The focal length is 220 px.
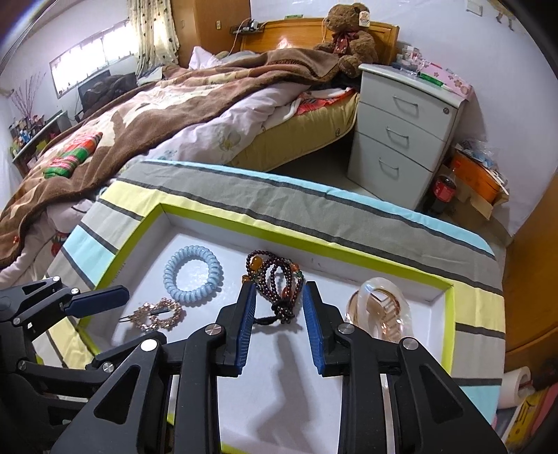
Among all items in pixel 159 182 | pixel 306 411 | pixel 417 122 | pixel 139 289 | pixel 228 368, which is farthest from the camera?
pixel 417 122

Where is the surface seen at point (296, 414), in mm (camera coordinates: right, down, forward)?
(13, 120, 106)

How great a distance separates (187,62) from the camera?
152.3 cm

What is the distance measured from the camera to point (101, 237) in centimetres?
20.6

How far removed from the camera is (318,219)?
8.14 inches

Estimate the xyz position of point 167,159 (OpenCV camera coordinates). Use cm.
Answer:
(-25.3, -17.3, 42.6)

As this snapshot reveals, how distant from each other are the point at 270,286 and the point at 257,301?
15 mm

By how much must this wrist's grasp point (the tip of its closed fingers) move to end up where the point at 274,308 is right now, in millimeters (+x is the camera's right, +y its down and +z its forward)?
(-3, 15, 14)

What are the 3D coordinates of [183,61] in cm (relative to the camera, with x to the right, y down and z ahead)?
(-99.4, -182.7, 155.7)

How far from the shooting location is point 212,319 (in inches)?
5.88

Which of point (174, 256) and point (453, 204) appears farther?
point (453, 204)

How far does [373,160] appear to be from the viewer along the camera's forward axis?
821 millimetres

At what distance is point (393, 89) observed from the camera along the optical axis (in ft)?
1.80

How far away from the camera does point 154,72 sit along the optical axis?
59.42 inches

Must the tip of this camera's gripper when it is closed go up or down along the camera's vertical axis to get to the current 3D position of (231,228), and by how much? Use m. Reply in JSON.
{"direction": "up", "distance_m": 0.041}

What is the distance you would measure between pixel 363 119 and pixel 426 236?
2.430 feet

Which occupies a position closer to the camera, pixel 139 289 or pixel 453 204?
pixel 139 289

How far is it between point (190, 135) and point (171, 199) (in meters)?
0.31

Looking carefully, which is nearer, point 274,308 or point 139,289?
point 274,308

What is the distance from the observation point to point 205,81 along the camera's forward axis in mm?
858

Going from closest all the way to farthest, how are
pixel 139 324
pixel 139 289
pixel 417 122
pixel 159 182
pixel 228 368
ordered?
pixel 228 368
pixel 139 324
pixel 139 289
pixel 159 182
pixel 417 122

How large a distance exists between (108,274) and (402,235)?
0.28 metres

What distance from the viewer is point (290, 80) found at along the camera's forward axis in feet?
2.06

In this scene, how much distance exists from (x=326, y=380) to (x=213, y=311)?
98 mm

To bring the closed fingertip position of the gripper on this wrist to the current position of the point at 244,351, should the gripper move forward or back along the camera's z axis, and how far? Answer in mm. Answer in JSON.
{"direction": "back", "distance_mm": 52}

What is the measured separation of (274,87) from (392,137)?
18.57 inches

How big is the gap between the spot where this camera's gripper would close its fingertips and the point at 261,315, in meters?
0.03
